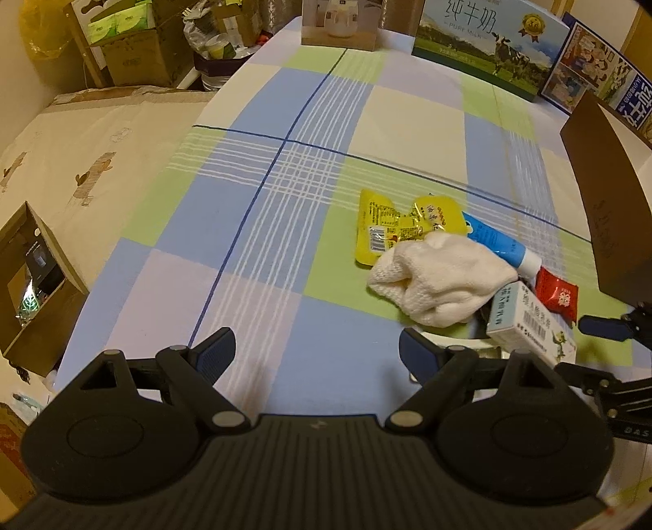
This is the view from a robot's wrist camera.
<question>How do the surface at column 156, row 23 and the surface at column 465, row 47 compare, which is closer to the camera? Tell me briefly.</question>
<answer>Should be the surface at column 465, row 47.</answer>
<question>Depth of the surface at column 387, row 253 from the viewer? Tell me briefly.</question>
<answer>Roughly 232mm.</answer>
<question>I want the one farther from the camera, the surface at column 515, row 218 or the surface at column 314, row 378. Tell me briefly.</question>
<answer>The surface at column 515, row 218, by depth.</answer>
<question>Where along the depth axis is the surface at column 398, row 241, counting from the camera? Tell me briefly.</question>
<answer>It's roughly 264mm from the lens.</answer>
